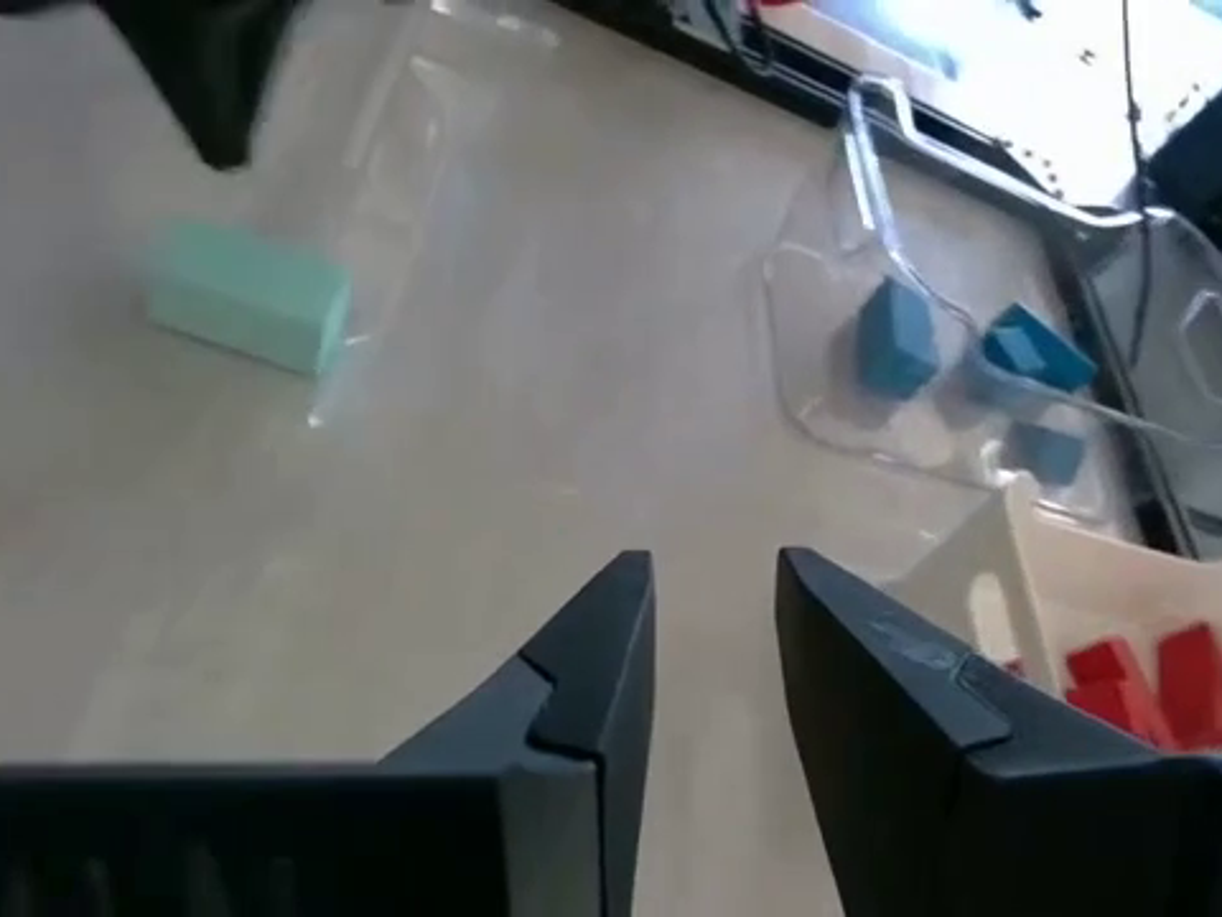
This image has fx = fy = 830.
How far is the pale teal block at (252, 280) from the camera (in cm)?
29.4
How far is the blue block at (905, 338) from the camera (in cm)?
44.2
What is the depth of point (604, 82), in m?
0.497
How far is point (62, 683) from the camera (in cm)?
22.5
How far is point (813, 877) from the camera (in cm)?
28.4
